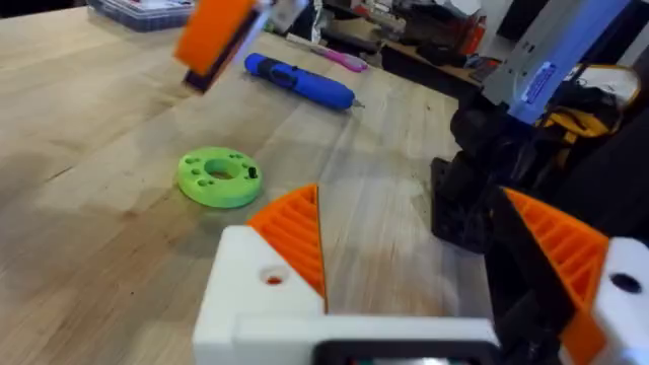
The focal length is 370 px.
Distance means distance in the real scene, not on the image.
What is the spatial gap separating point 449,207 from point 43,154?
0.461 meters

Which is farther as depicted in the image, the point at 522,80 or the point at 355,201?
the point at 355,201

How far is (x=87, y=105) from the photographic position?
448mm

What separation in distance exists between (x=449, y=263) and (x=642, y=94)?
153.4 cm

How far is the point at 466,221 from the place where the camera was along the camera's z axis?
1.531 ft

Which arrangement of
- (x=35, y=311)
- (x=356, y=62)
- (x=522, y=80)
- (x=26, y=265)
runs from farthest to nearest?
1. (x=356, y=62)
2. (x=522, y=80)
3. (x=26, y=265)
4. (x=35, y=311)

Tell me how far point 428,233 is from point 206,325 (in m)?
0.399

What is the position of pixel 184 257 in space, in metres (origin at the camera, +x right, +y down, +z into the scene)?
(-0.119, 0.061, 0.319)

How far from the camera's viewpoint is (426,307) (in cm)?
35.9

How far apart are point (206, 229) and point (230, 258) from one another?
0.254 metres

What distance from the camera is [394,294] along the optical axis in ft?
1.178

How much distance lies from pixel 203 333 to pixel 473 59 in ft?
6.318

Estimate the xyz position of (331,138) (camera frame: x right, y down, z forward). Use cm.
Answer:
(1.5, -7.5, 57.4)

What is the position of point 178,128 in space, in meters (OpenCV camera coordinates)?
(-0.181, -0.074, 0.469)

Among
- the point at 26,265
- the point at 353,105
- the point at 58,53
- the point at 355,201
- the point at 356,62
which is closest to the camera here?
the point at 26,265

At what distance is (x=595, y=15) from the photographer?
1.129 feet

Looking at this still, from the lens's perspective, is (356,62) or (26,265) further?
(356,62)

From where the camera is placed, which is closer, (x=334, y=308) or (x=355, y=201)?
(x=334, y=308)

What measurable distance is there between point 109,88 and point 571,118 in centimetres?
164.6

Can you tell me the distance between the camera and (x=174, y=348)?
258mm

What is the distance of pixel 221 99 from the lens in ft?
1.842

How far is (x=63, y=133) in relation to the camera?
15.64 inches

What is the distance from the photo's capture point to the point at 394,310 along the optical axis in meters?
0.343
